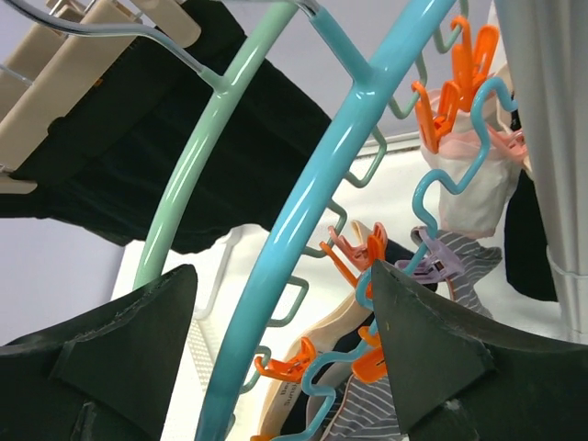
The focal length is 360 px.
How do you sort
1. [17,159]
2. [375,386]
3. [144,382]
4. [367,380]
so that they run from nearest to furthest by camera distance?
[144,382], [367,380], [375,386], [17,159]

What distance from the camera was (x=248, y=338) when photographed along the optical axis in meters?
0.105

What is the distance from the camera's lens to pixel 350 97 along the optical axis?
9.7cm

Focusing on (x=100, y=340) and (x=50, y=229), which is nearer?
(x=100, y=340)

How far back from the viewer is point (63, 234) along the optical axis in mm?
878

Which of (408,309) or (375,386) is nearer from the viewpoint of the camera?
(408,309)

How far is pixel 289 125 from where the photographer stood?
32.7cm

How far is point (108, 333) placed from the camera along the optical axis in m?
0.080

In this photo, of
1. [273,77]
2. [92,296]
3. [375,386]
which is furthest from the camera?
[92,296]

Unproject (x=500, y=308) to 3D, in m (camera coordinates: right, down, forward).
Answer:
(0.275, 0.114, 0.484)

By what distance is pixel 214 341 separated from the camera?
0.705 m

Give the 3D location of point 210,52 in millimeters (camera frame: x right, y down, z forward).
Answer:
(-61, -122, 258)

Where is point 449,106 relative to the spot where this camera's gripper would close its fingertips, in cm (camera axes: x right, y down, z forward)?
(11.2, -10.1, 10.2)

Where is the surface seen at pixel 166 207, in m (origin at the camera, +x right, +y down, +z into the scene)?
(-0.046, -0.006, 0.130)

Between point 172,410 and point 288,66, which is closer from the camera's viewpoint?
point 288,66

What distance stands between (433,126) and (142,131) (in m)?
0.234

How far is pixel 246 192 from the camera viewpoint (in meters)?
0.389

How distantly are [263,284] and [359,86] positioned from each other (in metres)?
0.059

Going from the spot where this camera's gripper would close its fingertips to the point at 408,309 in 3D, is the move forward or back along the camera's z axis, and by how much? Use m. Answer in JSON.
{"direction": "back", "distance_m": 0.048}

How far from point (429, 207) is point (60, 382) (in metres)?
0.587

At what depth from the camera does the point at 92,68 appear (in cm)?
26.0

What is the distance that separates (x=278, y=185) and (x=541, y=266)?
0.269 metres

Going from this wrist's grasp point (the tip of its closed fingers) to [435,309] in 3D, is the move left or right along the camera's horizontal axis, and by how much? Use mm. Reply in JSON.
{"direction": "right", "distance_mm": 41}

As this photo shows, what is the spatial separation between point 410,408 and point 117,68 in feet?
0.930

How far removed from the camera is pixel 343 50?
0.284 feet

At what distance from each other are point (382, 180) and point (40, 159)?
506 millimetres

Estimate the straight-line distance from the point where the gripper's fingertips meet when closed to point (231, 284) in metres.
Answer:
0.609
